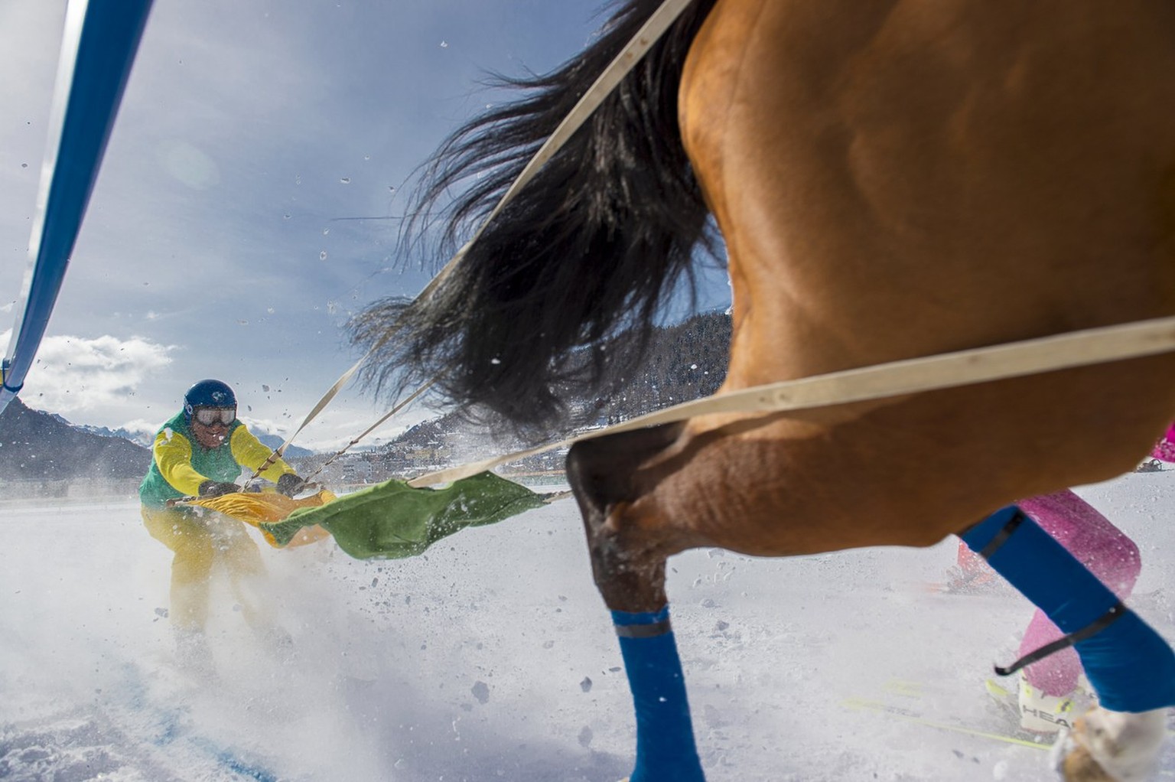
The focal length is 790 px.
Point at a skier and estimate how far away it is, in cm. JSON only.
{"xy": [200, 530], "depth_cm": 416.3}
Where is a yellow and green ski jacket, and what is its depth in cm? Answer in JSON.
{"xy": [201, 461], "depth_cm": 466.4}
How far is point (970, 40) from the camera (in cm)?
122.4
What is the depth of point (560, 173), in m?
1.832
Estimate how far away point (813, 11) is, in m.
1.326
